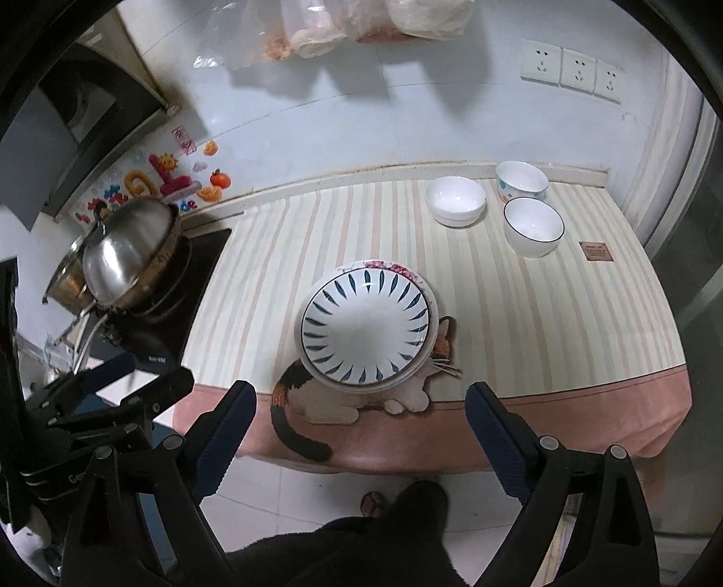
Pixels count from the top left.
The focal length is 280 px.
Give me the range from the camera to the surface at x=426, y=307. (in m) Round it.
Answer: around 0.38 meters
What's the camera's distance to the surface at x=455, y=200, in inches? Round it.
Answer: around 21 inches
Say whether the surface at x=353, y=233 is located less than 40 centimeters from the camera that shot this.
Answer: no
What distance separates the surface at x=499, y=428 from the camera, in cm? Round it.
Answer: around 8 centimeters
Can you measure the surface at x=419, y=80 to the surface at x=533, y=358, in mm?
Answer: around 514 millimeters
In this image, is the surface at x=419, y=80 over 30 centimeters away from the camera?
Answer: yes
